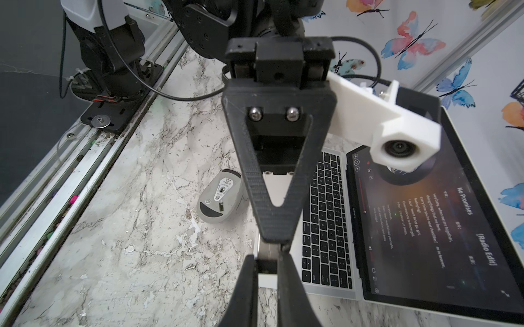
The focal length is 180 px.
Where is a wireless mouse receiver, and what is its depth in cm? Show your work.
Location: (222, 194)
Opposite edges: (208, 185), (236, 210)
Size in pixels = sqrt((236 - 208)^2 + (210 - 185)^2) = 38 px
Actual size: about 6.7 cm
Distance from the camera = focal length * actual size / size in pixels = 180 * 6.7 / 38 = 31.7 cm
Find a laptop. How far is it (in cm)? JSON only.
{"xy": [401, 239], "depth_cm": 31.5}
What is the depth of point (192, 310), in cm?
27.1
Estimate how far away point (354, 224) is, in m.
0.395
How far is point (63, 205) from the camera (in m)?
0.286
